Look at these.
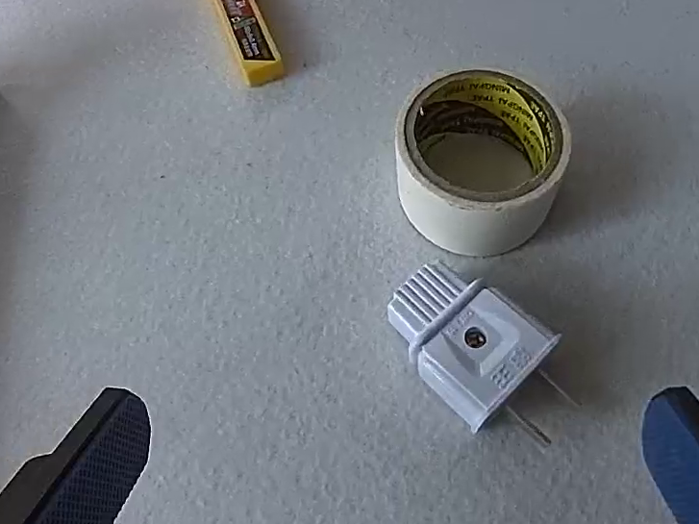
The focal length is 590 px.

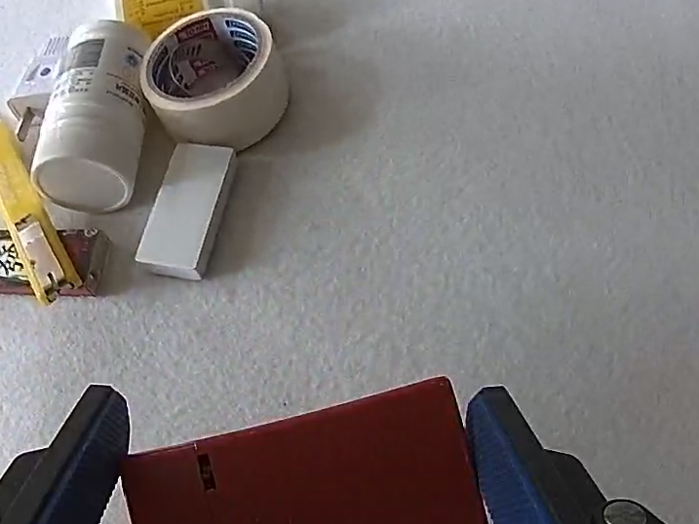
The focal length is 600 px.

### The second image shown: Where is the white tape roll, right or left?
left

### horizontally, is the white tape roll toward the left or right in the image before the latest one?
right

